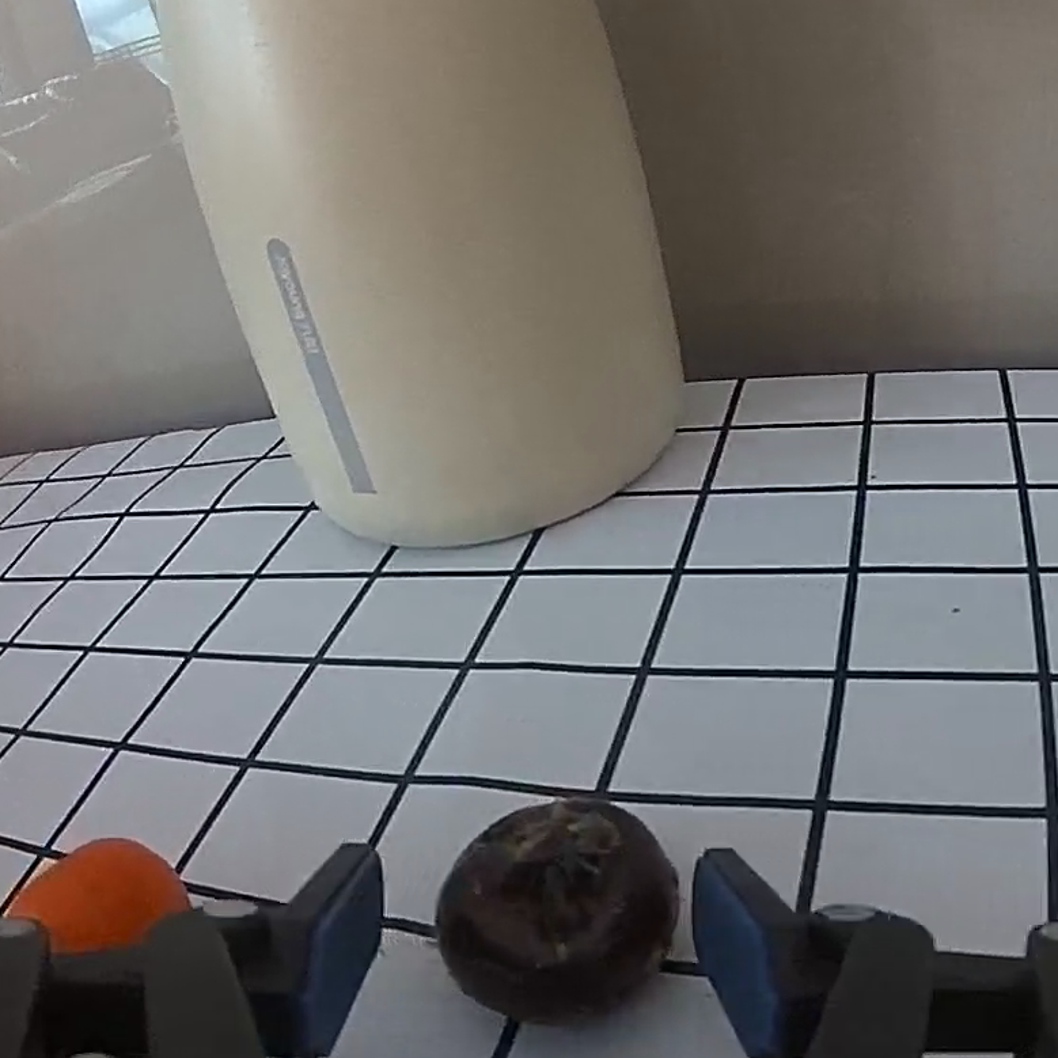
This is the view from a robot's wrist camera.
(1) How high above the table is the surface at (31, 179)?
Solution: 5.5 inches
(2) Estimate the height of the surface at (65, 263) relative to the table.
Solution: 3.5 inches
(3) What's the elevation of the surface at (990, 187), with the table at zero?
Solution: 2.3 inches
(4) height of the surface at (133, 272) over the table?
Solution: 2.9 inches
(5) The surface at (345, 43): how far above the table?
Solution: 6.0 inches
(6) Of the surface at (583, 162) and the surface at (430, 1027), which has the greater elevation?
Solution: the surface at (583, 162)
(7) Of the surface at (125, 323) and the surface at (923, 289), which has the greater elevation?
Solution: the surface at (125, 323)
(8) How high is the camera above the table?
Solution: 6.2 inches
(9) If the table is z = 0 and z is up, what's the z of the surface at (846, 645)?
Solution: 0.0 inches
